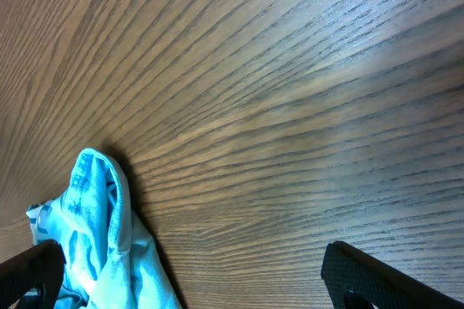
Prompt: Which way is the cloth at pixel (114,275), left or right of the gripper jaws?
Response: Left.

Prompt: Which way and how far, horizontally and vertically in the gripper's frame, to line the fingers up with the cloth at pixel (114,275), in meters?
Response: 0.066 meters to the left / 0.117 meters down.

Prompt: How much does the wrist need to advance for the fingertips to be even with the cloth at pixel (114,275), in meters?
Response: 0.096 meters.

